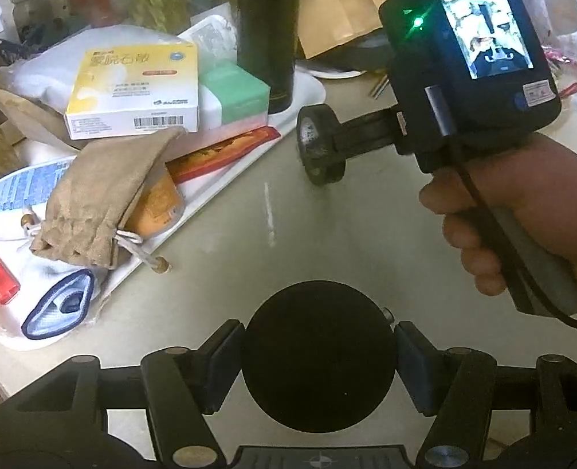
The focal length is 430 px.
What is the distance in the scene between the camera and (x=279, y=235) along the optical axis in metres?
0.355

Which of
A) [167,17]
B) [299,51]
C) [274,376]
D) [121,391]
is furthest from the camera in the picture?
[299,51]

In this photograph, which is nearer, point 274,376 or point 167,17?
point 274,376

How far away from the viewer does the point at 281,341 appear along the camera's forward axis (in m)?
0.133

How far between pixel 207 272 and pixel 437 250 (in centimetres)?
19.2

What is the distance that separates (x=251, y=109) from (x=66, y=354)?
10.77 inches

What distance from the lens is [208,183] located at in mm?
375

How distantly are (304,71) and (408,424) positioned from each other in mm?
410

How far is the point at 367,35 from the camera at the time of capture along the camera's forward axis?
1.493ft

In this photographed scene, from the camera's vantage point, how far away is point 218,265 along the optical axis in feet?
1.098

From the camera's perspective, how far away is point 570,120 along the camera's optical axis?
0.499 m

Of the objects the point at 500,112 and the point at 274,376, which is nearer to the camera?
the point at 274,376

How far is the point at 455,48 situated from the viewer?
16.7cm

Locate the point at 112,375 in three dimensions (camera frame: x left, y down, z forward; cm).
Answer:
(4.4, 3.5, 9.5)

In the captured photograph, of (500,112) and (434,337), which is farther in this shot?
(434,337)

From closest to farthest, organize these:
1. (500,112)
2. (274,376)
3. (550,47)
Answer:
(274,376)
(500,112)
(550,47)

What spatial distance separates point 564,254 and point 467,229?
0.057 meters

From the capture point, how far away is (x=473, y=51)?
17.0cm

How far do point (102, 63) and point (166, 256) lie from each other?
0.604 feet

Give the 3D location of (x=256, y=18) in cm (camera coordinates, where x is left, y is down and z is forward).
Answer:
(3.4, -21.1, 37.8)

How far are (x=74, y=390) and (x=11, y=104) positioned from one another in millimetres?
345

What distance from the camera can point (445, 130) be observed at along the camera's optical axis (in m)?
0.173

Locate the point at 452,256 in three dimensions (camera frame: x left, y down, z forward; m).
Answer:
(-0.139, 0.019, 0.344)
